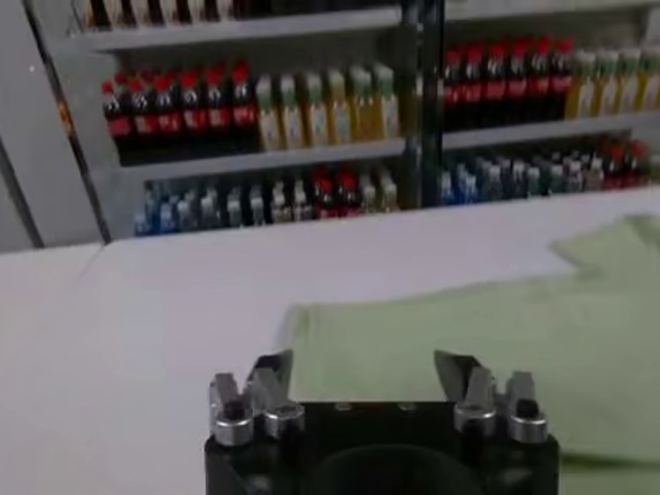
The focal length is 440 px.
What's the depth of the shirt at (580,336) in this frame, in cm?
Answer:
41.7
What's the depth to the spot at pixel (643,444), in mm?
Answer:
312
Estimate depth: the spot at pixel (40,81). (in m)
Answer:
1.780
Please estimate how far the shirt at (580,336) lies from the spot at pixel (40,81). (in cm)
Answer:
208.2
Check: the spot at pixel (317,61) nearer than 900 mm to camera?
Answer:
nope
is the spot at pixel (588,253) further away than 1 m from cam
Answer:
nope
